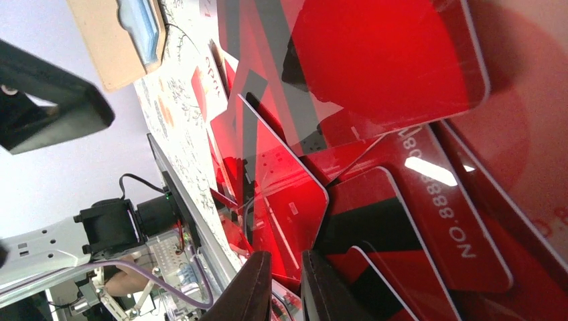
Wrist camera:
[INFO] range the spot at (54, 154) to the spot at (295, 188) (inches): 29.8
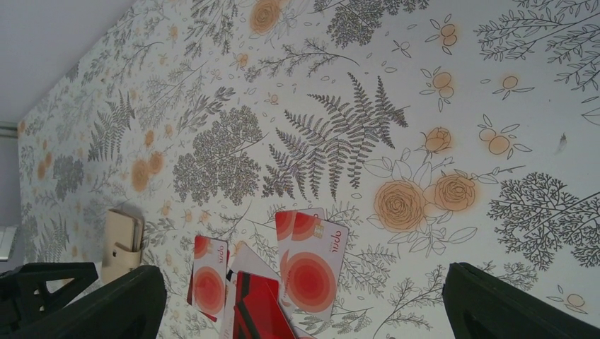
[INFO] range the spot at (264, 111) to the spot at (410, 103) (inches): 5.7
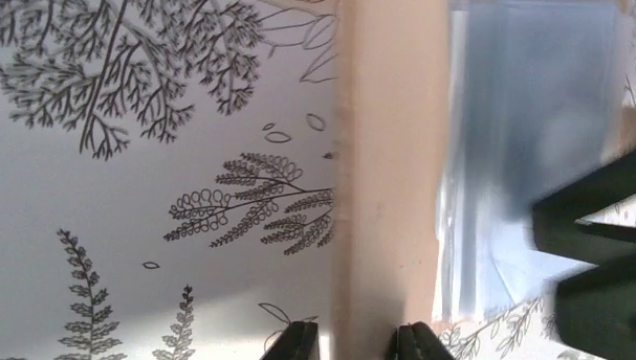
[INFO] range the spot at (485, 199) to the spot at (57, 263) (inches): 4.4
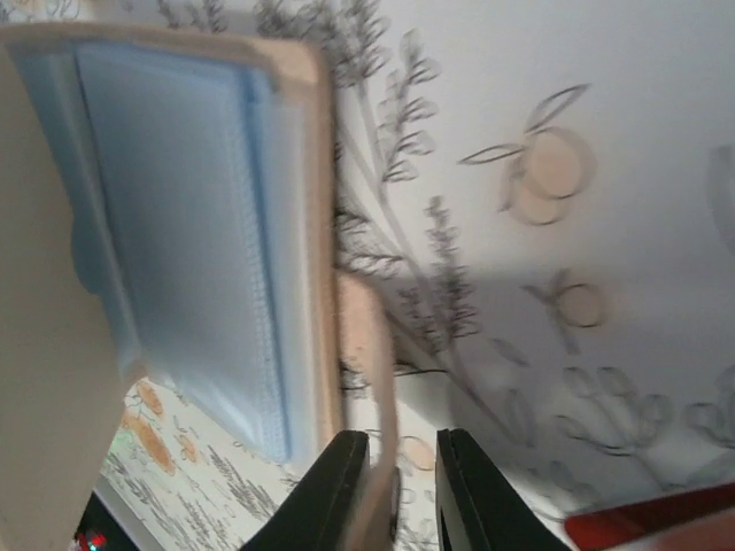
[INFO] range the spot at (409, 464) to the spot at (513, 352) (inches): 1.8
